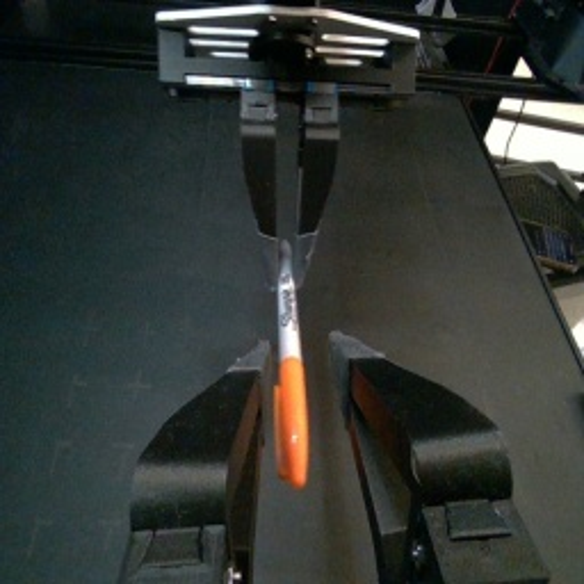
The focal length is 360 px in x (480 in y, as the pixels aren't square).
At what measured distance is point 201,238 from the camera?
373 mm

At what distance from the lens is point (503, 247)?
0.41 metres

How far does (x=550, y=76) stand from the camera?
0.59 m

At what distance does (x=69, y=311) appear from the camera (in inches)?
12.63

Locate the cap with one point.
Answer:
(293,423)

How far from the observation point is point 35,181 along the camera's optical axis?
1.273ft

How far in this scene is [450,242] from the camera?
406 millimetres

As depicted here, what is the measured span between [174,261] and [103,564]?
0.20 meters

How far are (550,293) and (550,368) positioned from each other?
0.08 metres

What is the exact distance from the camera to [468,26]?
67.4cm

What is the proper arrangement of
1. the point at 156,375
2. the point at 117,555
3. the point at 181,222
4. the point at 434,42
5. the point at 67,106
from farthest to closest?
the point at 434,42 → the point at 67,106 → the point at 181,222 → the point at 156,375 → the point at 117,555

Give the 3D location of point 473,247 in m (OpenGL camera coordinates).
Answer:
(0.208, 0.042, -0.405)

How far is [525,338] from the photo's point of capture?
1.164 ft

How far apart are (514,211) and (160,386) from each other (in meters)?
0.43

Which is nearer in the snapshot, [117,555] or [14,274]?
[117,555]

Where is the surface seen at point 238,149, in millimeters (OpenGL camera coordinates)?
(-66, 136, -443)

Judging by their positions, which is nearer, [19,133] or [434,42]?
[19,133]

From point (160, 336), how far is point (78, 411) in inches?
3.02
